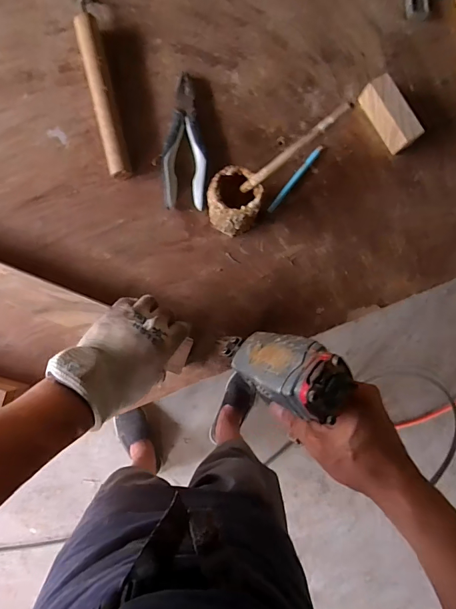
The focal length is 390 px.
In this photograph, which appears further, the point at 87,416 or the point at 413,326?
the point at 413,326

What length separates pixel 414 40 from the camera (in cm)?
62.1

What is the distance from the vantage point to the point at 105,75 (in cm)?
54.5

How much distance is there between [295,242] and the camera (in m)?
0.579

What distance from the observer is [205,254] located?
0.568 meters

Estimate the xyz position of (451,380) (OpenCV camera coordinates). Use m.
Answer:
(0.890, 0.304, 1.537)

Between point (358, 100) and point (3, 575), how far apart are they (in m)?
1.701

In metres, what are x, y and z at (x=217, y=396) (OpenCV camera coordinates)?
(-0.036, 0.321, 1.344)

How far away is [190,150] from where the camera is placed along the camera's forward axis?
566mm

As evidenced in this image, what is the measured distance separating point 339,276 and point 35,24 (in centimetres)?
58.8

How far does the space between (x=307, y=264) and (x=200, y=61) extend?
0.351m

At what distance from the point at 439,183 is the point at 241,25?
1.288 ft

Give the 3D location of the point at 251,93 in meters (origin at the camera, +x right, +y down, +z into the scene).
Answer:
(0.036, -0.323, 0.594)

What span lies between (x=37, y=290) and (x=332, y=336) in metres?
1.115

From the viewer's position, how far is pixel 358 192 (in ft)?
1.949

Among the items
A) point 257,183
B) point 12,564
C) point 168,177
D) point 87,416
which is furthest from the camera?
point 12,564

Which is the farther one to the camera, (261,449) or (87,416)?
(261,449)

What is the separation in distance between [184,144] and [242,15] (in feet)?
0.770

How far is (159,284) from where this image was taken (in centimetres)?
56.3

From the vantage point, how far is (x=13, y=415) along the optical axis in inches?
12.72

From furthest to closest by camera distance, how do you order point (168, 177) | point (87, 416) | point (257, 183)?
point (168, 177) → point (257, 183) → point (87, 416)

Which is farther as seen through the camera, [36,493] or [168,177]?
[36,493]

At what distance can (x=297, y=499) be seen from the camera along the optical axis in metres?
1.369
